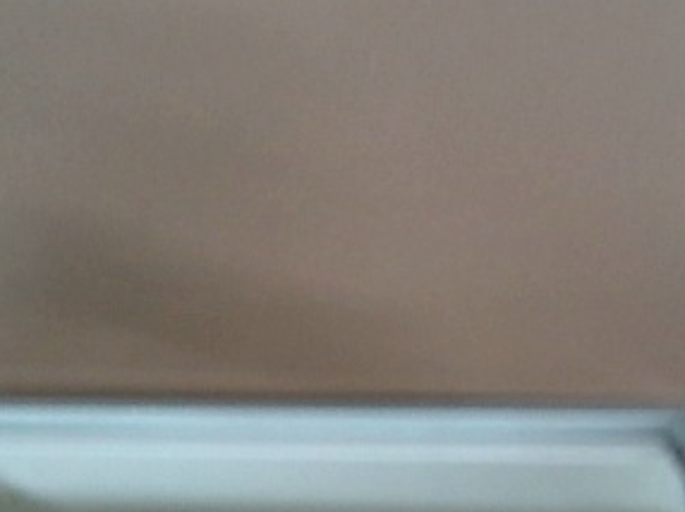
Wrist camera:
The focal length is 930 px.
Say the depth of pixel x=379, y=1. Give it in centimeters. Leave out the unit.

28.0

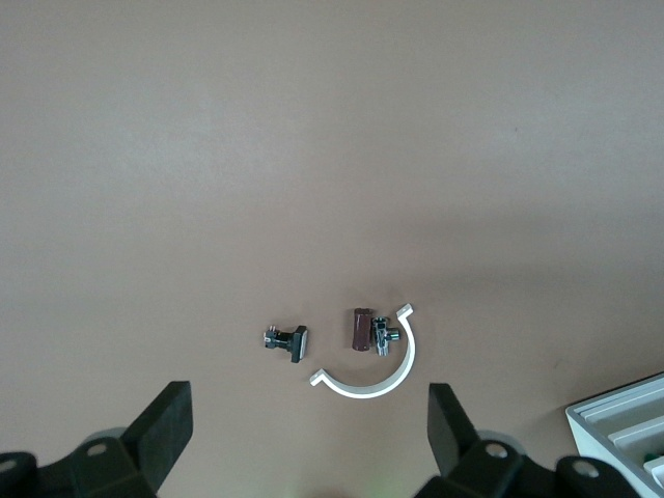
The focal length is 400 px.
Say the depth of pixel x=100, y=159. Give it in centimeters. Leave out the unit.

58.7

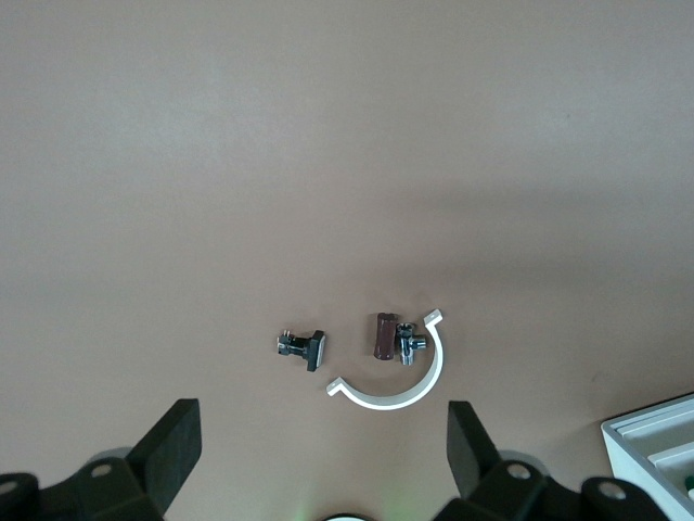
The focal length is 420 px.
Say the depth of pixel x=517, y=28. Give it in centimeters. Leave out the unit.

50.9

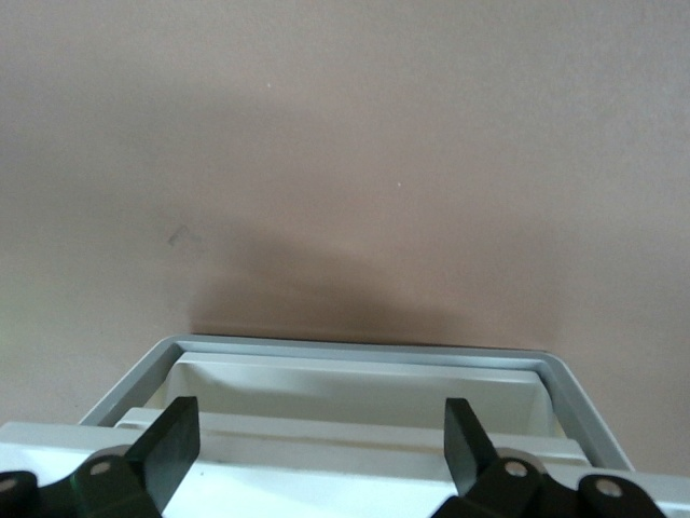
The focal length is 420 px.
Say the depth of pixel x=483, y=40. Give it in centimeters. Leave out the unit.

22.0

